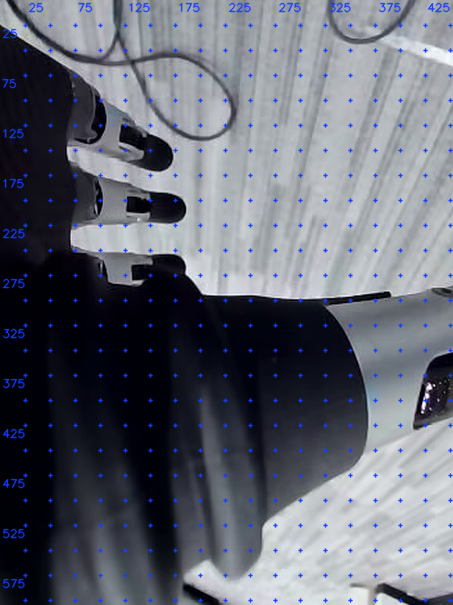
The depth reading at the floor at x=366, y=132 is 511 millimetres.
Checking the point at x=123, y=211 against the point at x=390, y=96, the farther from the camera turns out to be the point at x=390, y=96.
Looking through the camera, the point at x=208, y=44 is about 519 millimetres away.
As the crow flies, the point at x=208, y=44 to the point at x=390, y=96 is 260 millimetres.
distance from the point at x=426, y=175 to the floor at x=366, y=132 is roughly 105 millimetres
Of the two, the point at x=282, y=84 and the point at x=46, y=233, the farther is the point at x=282, y=84.
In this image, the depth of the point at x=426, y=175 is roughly 516 millimetres.
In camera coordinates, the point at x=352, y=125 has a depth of 512 millimetres.
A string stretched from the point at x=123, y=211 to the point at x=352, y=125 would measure 452 millimetres.
